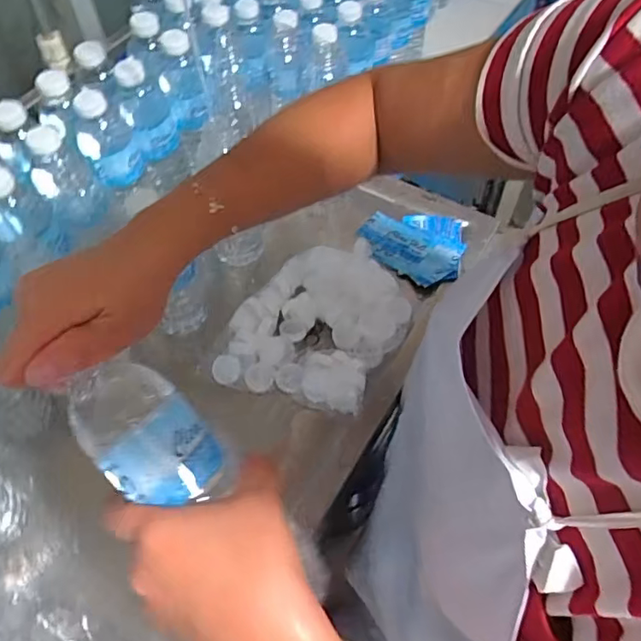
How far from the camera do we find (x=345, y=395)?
0.587 meters

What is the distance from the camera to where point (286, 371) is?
0.607 meters

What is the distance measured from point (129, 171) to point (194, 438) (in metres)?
0.413

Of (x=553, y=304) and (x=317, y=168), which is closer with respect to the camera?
(x=553, y=304)

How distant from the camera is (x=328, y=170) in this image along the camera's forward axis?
405 millimetres

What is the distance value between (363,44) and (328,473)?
0.587m

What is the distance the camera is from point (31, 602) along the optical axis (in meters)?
0.512

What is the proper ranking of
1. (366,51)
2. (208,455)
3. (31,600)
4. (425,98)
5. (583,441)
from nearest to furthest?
(583,441) < (208,455) < (425,98) < (31,600) < (366,51)

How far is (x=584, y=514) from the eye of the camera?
0.779 ft

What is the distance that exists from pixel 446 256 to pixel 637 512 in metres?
0.502

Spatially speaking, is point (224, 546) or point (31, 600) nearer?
point (224, 546)

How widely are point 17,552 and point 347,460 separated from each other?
1.092 ft

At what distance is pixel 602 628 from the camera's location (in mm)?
228

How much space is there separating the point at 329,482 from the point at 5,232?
1.338 feet

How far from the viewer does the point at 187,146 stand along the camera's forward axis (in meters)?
0.705

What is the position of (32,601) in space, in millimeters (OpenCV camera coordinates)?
(-269, 262, 514)

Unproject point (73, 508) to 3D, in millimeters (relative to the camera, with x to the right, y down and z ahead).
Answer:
(-261, 199, 583)

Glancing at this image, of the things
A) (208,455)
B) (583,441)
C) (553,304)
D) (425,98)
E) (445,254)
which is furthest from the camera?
(445,254)

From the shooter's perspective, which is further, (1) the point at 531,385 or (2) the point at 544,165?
(2) the point at 544,165

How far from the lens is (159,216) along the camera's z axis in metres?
0.349

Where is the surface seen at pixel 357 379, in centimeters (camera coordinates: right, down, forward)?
(4.0, 6.3, 58.8)

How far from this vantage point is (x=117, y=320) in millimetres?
308

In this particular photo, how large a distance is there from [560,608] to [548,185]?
22.0 centimetres
